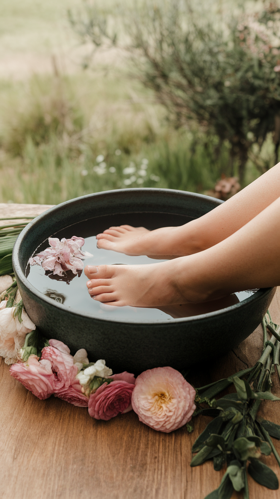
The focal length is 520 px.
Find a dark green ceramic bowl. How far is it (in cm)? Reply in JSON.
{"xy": [130, 334], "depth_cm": 72.6}
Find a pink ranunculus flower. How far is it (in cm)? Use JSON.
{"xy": [163, 399], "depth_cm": 75.3}
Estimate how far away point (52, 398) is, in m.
0.803
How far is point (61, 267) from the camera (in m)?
0.989
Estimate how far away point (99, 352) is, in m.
0.768
